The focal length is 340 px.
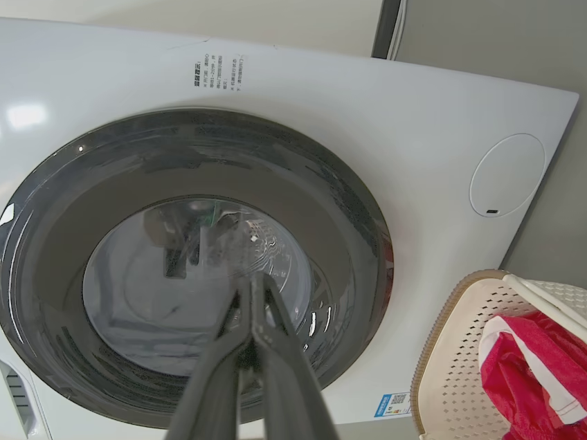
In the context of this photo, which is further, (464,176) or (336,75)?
(464,176)

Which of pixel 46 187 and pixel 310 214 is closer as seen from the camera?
pixel 46 187

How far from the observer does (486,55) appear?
1.744 ft

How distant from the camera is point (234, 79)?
12.58 inches

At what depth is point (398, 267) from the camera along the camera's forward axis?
478mm

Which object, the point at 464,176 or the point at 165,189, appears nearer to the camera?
the point at 165,189

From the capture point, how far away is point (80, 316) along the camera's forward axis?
1.264 ft

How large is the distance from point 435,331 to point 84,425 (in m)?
0.560

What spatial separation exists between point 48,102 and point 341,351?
470 millimetres

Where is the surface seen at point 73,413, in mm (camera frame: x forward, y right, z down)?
(478, -346, 307)

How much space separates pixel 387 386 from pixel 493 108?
47.5 cm

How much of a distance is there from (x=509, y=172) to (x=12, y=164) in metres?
0.567

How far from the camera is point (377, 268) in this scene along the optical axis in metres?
0.422

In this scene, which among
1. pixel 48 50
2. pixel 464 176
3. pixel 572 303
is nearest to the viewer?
pixel 48 50

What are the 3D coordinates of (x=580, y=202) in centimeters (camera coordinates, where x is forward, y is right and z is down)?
(45.7, 35.5, -2.2)

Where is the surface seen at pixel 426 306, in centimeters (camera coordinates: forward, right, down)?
(53.3, 19.7, 13.1)

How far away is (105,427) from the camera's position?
19.78 inches

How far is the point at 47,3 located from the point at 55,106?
1.263 feet

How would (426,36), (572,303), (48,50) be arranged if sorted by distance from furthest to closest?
(426,36) > (572,303) > (48,50)

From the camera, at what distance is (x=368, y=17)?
646mm

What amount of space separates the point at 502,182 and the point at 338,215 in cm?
23.0

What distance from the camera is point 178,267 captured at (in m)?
0.438

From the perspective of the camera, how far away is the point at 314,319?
0.466 meters
